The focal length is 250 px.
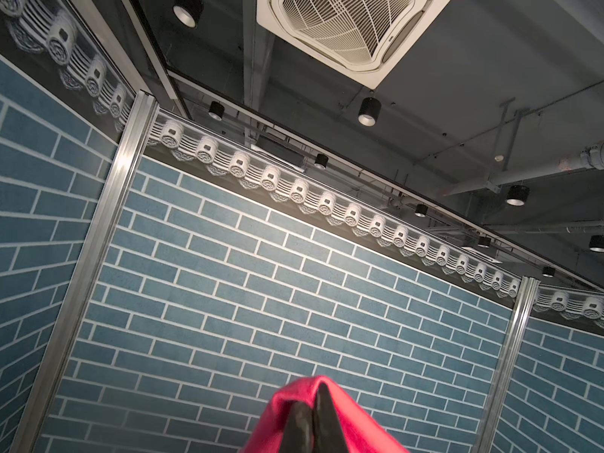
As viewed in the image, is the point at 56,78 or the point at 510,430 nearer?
the point at 56,78

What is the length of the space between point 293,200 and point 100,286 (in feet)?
1.510

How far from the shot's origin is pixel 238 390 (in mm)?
612

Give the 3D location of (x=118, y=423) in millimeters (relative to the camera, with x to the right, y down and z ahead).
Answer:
(-418, 420, 557)

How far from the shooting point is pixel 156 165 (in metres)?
0.584

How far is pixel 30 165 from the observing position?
0.353 metres

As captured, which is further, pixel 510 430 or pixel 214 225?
pixel 510 430

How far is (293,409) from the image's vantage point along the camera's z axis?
7.4cm

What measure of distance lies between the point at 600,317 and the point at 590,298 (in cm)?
5.0

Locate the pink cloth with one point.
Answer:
(361,427)

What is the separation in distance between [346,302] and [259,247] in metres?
0.271

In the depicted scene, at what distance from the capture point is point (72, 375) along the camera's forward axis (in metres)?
0.543

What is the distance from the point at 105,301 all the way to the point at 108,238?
0.423ft

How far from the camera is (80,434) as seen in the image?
1.775ft

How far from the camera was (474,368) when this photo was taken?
783mm

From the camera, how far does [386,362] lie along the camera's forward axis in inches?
27.75

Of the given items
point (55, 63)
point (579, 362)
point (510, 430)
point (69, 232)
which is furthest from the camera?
point (510, 430)

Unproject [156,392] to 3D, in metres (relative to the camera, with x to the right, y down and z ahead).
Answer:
(-0.338, 0.363, 0.575)
